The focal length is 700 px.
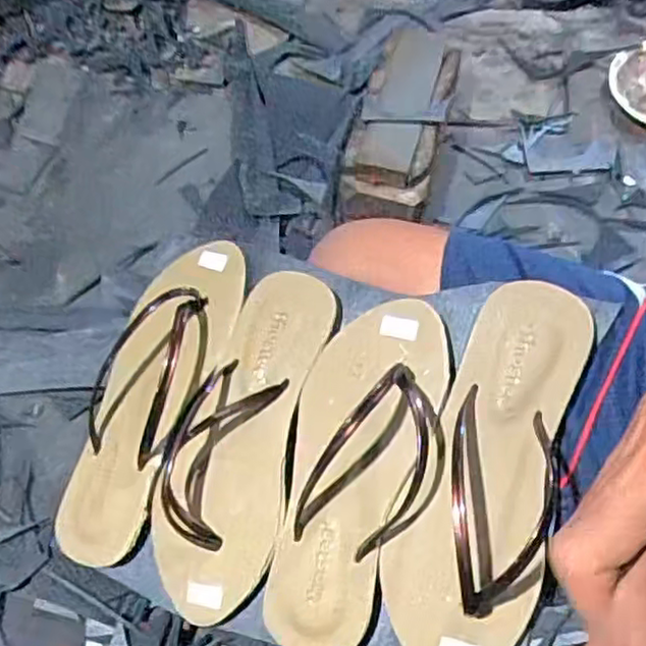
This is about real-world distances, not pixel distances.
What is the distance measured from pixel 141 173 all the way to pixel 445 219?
0.31 m

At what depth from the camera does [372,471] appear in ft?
1.47

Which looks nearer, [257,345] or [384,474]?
[384,474]

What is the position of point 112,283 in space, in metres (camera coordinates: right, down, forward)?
(-0.189, -0.034, 0.653)

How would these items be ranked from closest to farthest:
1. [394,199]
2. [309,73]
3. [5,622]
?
[5,622]
[394,199]
[309,73]

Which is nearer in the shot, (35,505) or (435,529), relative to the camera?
(435,529)

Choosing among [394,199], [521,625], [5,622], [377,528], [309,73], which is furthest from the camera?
[309,73]

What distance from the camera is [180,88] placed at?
78.2 centimetres

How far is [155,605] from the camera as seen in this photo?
48.6cm

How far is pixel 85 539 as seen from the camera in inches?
19.88

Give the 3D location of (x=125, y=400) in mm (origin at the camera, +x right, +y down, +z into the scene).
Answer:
(-144, 58, 523)

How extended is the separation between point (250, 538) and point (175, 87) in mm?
516

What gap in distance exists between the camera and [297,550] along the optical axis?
0.46 meters

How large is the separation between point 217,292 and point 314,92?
0.34 metres

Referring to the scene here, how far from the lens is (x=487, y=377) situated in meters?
0.44

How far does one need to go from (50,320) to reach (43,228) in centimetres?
10.4

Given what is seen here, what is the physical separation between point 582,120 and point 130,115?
0.48 meters

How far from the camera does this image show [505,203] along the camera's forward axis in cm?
70.0

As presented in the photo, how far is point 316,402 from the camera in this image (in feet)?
1.56

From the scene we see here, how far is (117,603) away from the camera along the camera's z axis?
1.618 feet

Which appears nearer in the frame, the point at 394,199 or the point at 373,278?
the point at 373,278

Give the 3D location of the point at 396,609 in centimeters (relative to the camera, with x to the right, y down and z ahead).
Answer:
(4.7, 18.0, 42.7)

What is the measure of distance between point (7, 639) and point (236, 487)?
0.650 ft
